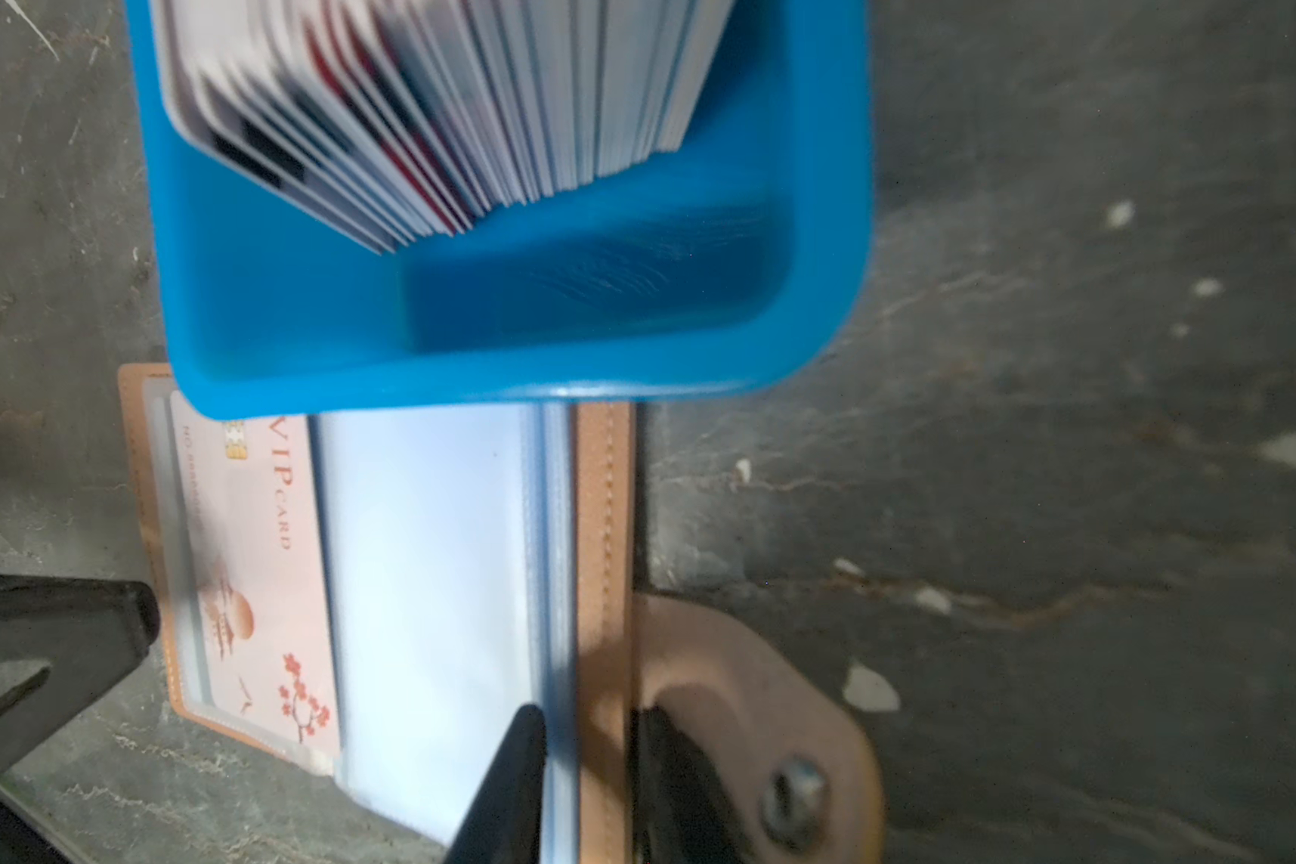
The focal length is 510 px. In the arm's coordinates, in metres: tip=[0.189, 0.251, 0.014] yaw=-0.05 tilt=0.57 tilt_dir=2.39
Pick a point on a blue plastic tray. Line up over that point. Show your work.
Blue plastic tray: at (672, 280)
Spot straight below the gripper: (602, 729)
Error right in the image ≈ 0.012 m
Error up in the image ≈ 0.077 m
Image right, in the arm's axes = (cos(yaw), sin(yaw)) = (cos(-0.05), sin(-0.05)) = (0.999, -0.050)
Image up, in the arm's axes = (-sin(yaw), cos(yaw)) = (0.050, 0.999)
Move = error right × image right + error up × image up = 0.012 × (0.999, -0.050) + 0.077 × (0.050, 0.999) = (0.016, 0.076) m
Target = tip + move = (0.189, 0.251) + (0.016, 0.076) = (0.205, 0.327) m
Distance to move = √(0.016² + 0.076²) = 0.078 m
Already lined up (within 0.02 m)? 0.078 ≥ 0.02, so no
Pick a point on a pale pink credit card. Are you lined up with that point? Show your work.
Pale pink credit card: at (248, 488)
Spot straight below the gripper: (602, 729)
Error right in the image ≈ -0.095 m
Error up in the image ≈ 0.036 m
Image right, in the arm's axes = (cos(yaw), sin(yaw)) = (cos(-0.05), sin(-0.05)) = (0.999, -0.050)
Image up, in the arm's axes = (-sin(yaw), cos(yaw)) = (0.050, 0.999)
Move = error right × image right + error up × image up = -0.095 × (0.999, -0.050) + 0.036 × (0.050, 0.999) = (-0.093, 0.041) m
Target = tip + move = (0.189, 0.251) + (-0.093, 0.041) = (0.096, 0.292) m
Distance to move = √((-0.093)² + 0.041²) = 0.102 m
Lined up (within 0.02 m)? 0.102 ≥ 0.02, so no
